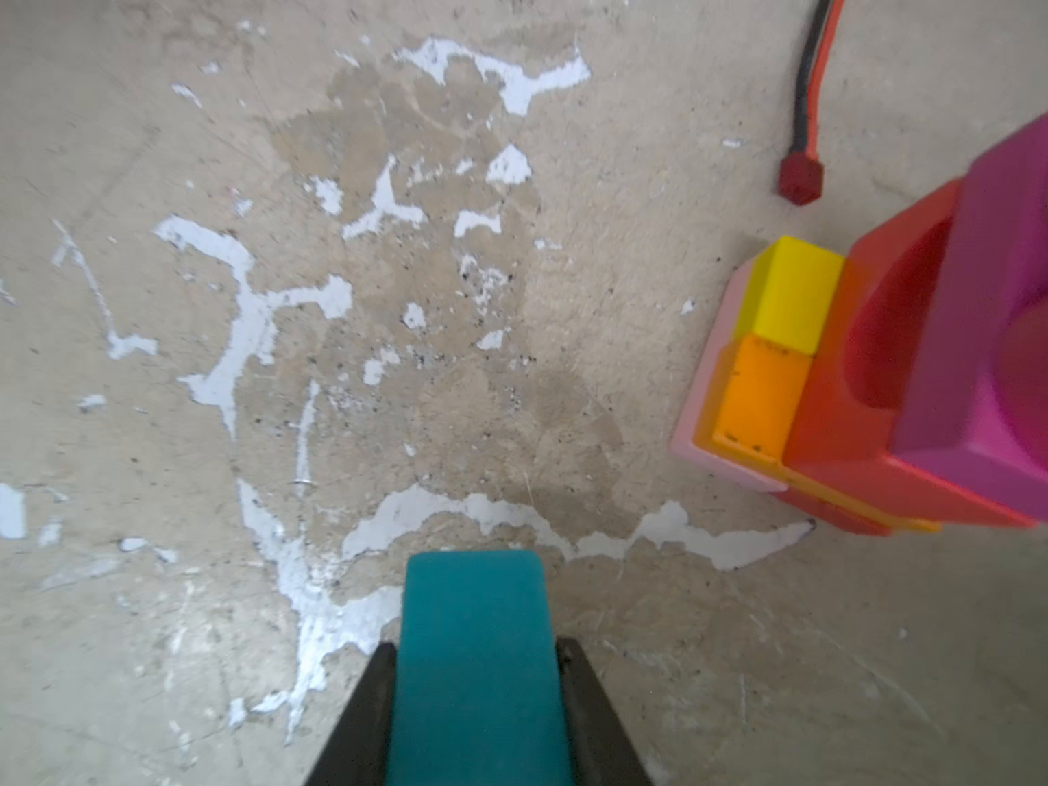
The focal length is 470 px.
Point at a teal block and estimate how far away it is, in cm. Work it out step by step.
Location: (482, 669)
Opposite edges: (396, 686), (560, 686)
Size in the image = 560 - 396 = 164 px
Real size: about 2.8 cm
Depth = focal length * real size / size in the image = 470 * 2.8 / 164 = 8.0 cm
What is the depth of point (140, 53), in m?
0.170
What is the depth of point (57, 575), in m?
0.140
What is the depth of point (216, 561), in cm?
14.1
